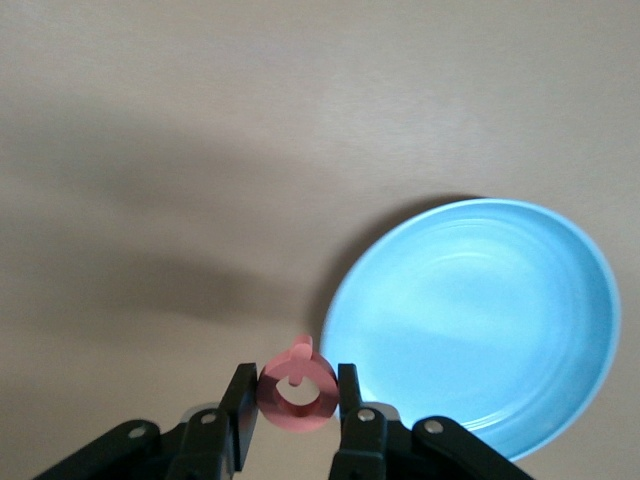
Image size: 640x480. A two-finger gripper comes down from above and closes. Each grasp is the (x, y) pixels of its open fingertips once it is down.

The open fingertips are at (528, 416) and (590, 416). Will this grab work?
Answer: No

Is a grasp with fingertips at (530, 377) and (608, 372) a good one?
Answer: No

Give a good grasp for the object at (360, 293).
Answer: [[527, 247], [559, 201]]

